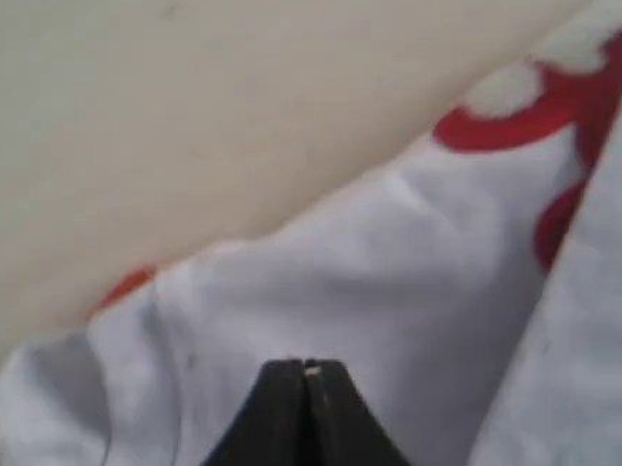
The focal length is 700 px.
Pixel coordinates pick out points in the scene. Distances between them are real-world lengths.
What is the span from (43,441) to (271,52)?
123 mm

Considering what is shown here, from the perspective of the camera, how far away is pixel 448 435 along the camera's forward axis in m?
0.177

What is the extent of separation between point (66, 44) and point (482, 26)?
121 millimetres

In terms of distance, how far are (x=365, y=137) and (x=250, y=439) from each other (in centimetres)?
12.5

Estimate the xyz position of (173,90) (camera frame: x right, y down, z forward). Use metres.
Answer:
(-0.040, -0.041, 0.202)

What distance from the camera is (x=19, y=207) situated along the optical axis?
0.196 m

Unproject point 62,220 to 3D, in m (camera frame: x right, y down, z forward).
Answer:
(-0.070, -0.004, 0.196)

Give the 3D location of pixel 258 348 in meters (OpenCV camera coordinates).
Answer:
(-0.013, 0.030, 0.181)

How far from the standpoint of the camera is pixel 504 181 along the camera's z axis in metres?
0.179

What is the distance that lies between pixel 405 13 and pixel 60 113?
0.104 metres

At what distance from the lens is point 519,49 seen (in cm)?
20.3

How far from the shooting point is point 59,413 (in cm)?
18.5

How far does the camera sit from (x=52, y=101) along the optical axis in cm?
20.1

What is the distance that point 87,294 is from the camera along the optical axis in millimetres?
193

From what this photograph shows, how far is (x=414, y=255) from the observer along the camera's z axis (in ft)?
0.587

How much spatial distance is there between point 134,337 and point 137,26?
0.090 meters

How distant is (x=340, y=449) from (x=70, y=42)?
0.161 m

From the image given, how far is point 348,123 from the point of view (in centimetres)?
20.0
